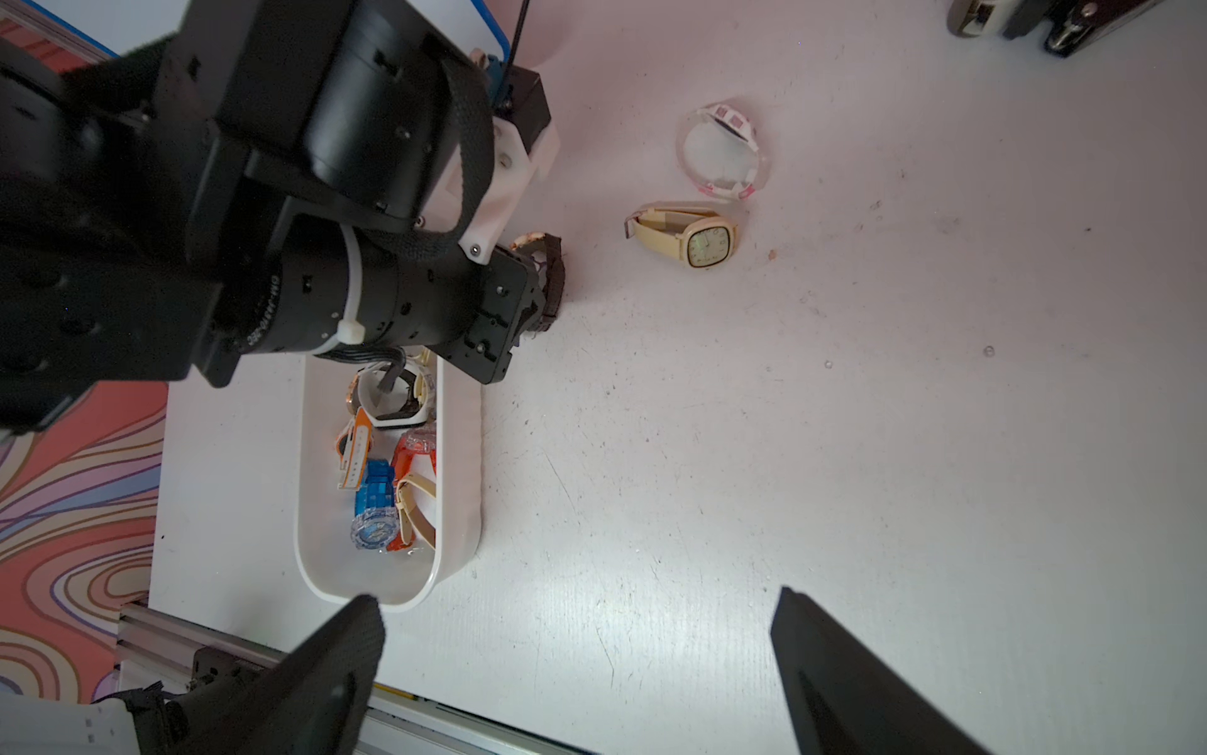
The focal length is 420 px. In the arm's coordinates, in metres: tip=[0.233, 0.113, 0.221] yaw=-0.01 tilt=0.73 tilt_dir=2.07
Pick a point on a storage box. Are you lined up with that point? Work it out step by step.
Storage box: at (460, 470)
Going straight down, the gripper lands at: (713, 505)
Error right in the image: about -0.190 m
Error up in the image: about 0.019 m
Image right, in the arm's axes = (cos(yaw), sin(yaw)) = (cos(-0.01), sin(-0.01)) = (1.000, -0.010)
Image up, in the arm's axes = (-sin(yaw), cos(yaw)) = (0.010, 1.000)
Move = error right * image right + error up * image up = -0.190 * (1.000, -0.010) + 0.019 * (0.010, 1.000) = (-0.190, 0.021) m
New position = tip + move = (0.233, 0.113) + (-0.190, 0.021) = (0.043, 0.134) m
Length of the move = sqrt((-0.190)^2 + 0.021^2) = 0.191 m
Lined up (within 0.02 m)? 0.191 >= 0.02, so no
